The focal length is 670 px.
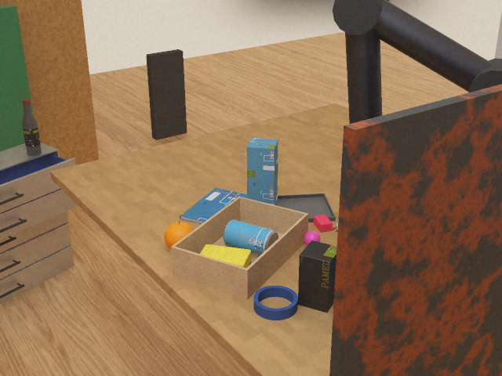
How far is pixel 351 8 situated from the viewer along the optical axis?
1328 mm

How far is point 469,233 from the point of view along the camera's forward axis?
1.067 metres

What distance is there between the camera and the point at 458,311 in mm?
1134

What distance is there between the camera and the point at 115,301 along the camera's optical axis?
279.3 cm

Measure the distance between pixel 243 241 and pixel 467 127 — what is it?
0.739 m

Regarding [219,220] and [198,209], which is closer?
[219,220]

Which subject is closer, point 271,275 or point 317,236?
point 271,275

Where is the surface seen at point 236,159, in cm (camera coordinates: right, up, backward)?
(-4.7, 9.3, -215.7)

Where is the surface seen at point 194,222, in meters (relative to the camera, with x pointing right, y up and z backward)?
(-0.151, -0.090, -1.767)

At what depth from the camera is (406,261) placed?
99.6 cm

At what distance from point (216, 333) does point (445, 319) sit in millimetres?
462

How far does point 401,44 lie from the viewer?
1.350 m

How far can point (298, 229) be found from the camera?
1.612 metres

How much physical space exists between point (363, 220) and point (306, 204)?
3.119ft

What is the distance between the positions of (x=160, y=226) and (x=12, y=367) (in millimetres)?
1071

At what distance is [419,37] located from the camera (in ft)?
4.380

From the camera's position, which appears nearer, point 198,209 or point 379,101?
point 379,101
